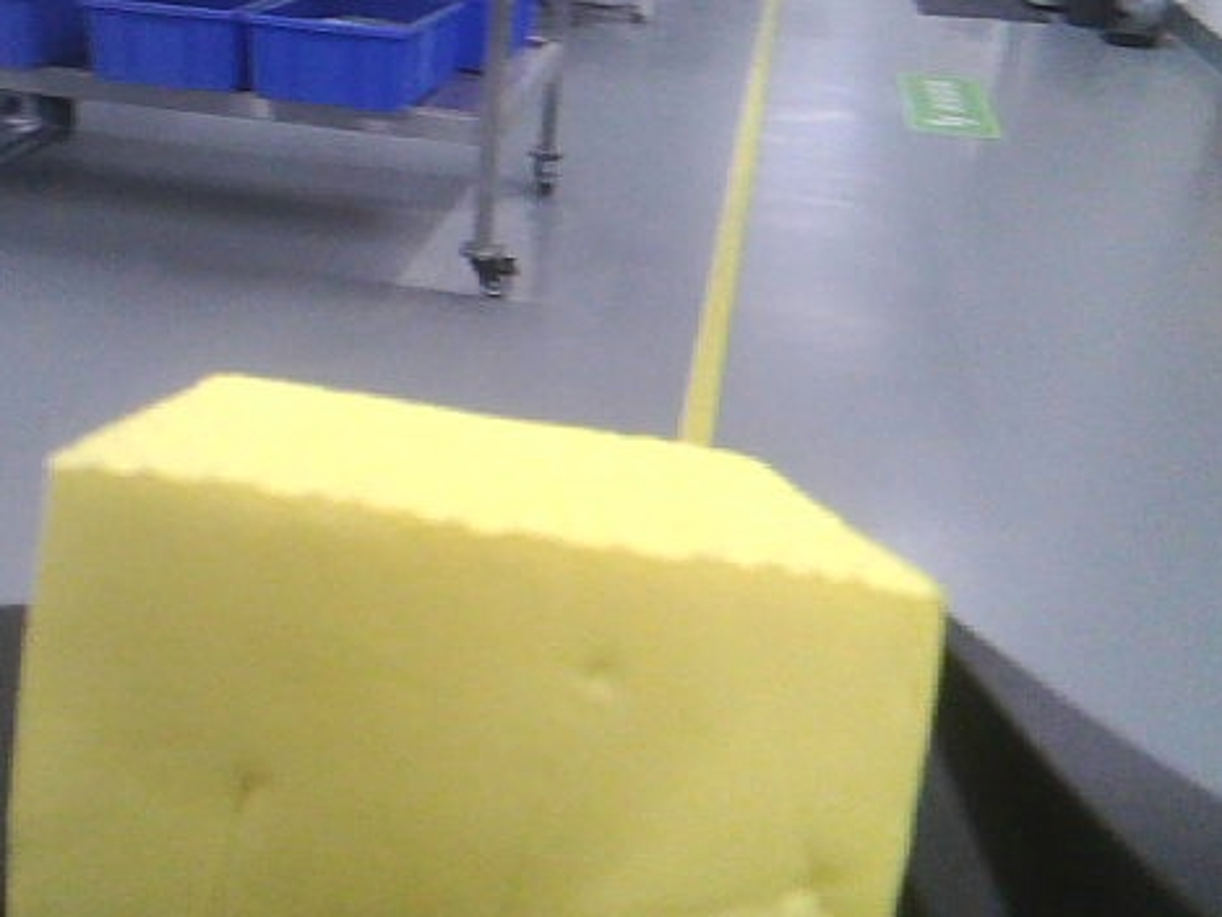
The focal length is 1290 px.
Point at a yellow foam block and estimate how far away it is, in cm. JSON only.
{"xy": [465, 699], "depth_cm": 7.7}
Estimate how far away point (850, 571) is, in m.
0.08
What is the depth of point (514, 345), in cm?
251.8
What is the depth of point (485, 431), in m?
0.10
